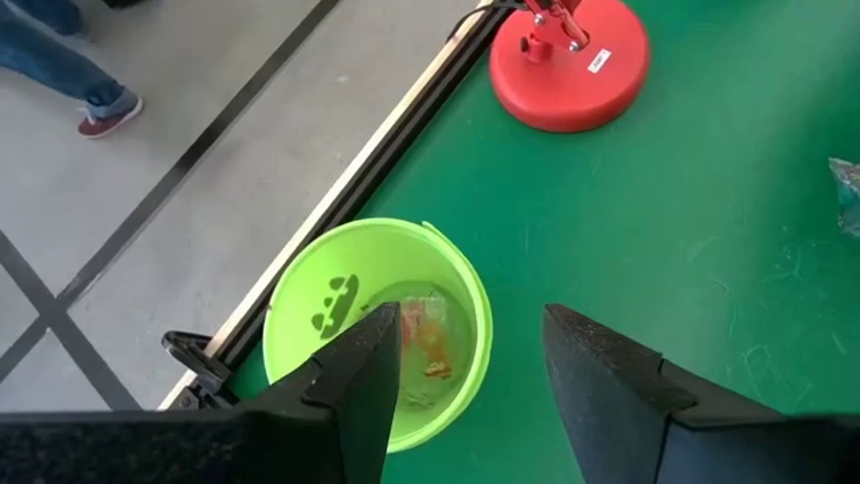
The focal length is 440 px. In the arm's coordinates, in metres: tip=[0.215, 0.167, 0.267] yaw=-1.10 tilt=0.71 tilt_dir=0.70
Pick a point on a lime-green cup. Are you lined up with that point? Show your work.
Lime-green cup: at (378, 253)
Going straight down, the gripper lands at: (510, 376)
Offset right in the image ≈ -0.095 m
Offset up in the image ≈ 0.090 m
Image right, in the arm's axes = (cos(yaw), sin(yaw)) = (cos(-1.10), sin(-1.10)) = (0.454, -0.891)
Image up, in the arm's axes = (-sin(yaw), cos(yaw)) = (0.891, 0.454)
Move = offset right × image right + offset up × image up = -0.095 × (0.454, -0.891) + 0.090 × (0.891, 0.454) = (0.037, 0.126) m
Target = tip + move = (0.215, 0.167) + (0.037, 0.126) = (0.252, 0.293) m
Distance to move = √(0.037² + 0.126²) = 0.131 m
Lined up (within 0.02 m)? 0.131 ≥ 0.02, so no
